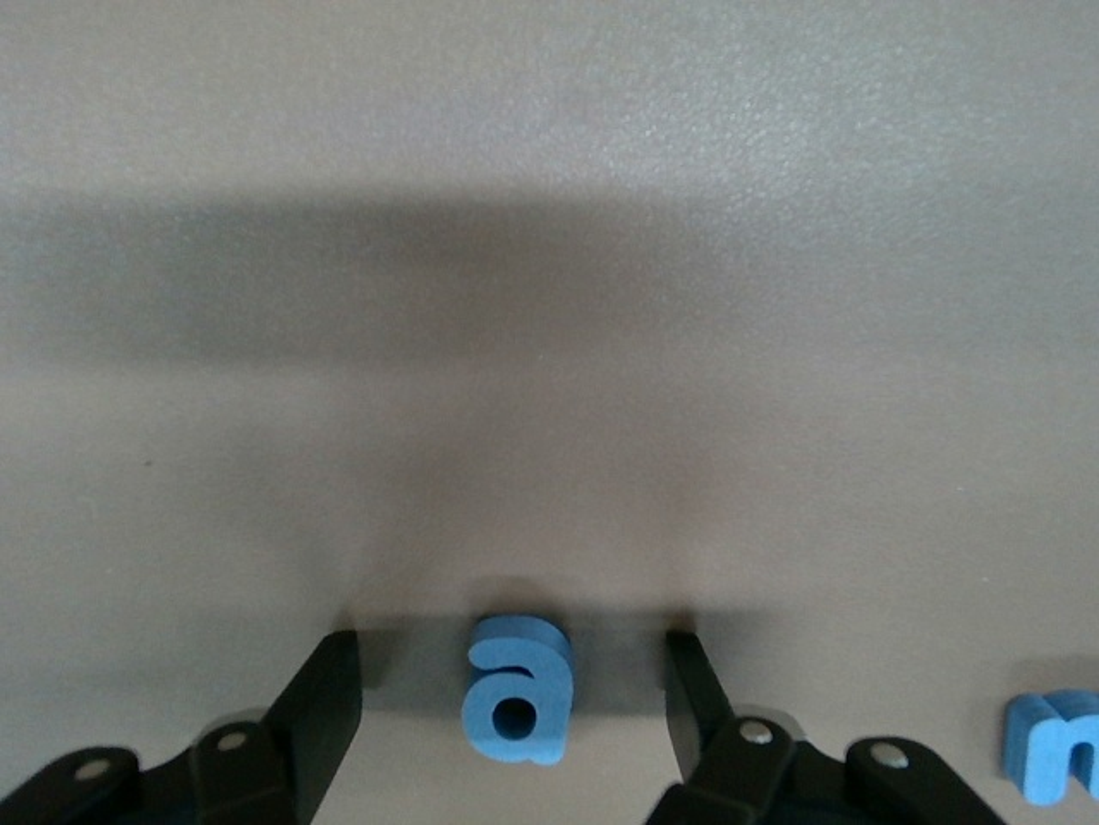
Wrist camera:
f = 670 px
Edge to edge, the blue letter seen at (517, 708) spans 2.1 cm.
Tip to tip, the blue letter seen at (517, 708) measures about 3.4 cm.
